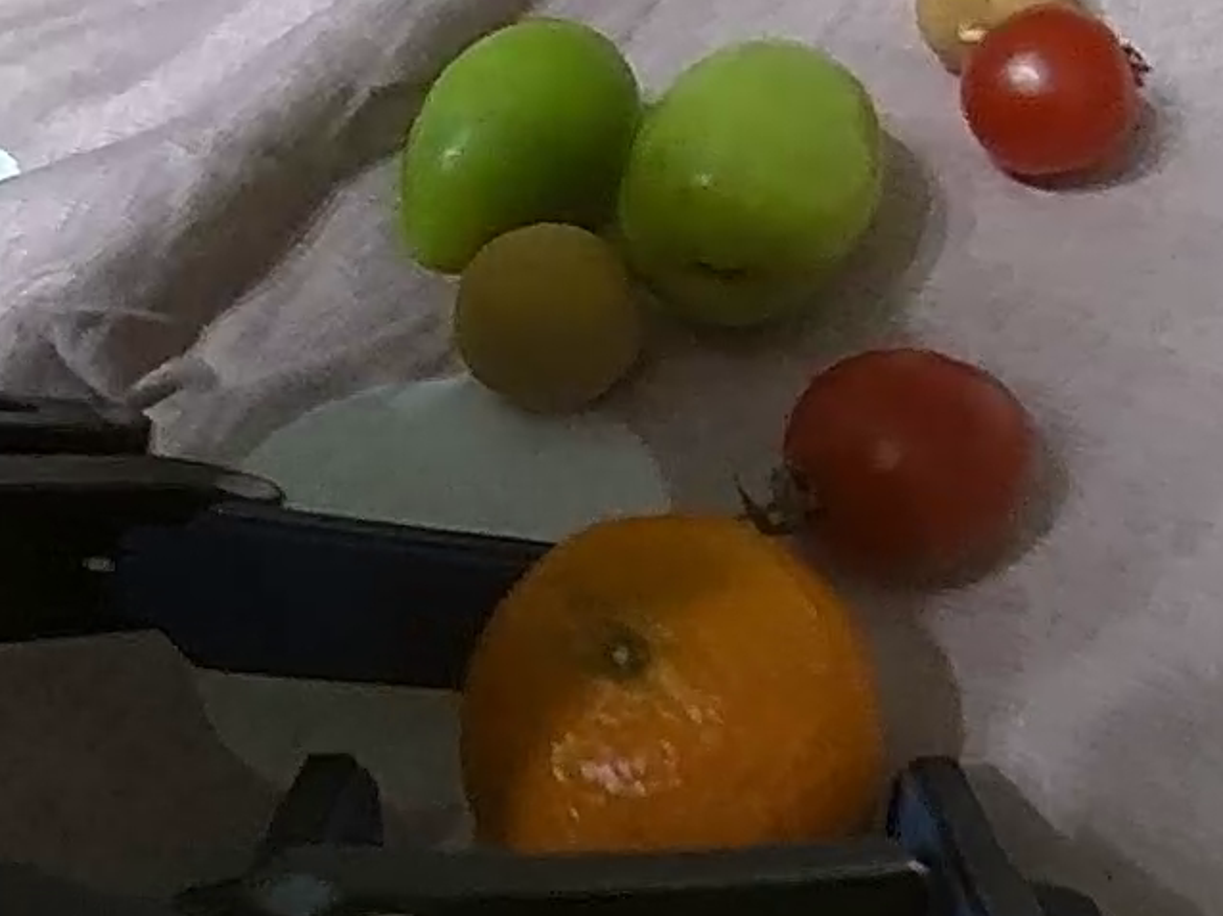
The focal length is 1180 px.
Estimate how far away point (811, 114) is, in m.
0.16
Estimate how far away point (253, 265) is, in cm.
18.2
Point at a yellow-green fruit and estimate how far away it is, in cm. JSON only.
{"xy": [549, 311], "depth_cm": 15.8}
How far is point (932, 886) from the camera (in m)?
0.10
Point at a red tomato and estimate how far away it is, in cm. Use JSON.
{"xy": [1049, 87], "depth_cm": 16.8}
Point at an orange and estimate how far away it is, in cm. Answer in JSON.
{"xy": [666, 692], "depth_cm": 10.5}
